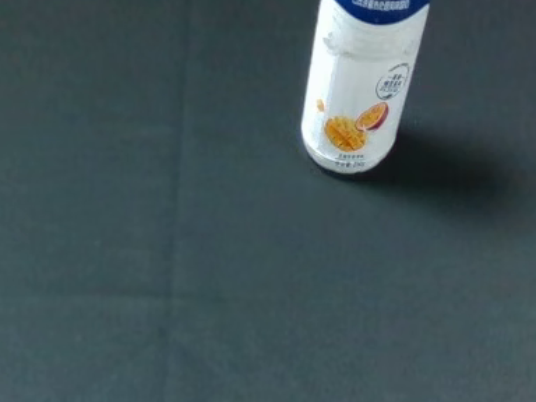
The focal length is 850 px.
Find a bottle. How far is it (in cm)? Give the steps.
Location: (362, 78)
Edges: (311, 61), (411, 78)
Apparent span = √((411 - 311)² + (78 - 61)²) = 101 px
True span ≈ 4.9 cm
Distance = focal length × true span / apparent span = 850 × 4.9 / 101 = 41.2 cm
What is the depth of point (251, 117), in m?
0.475
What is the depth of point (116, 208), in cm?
44.0
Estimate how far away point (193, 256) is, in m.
0.425
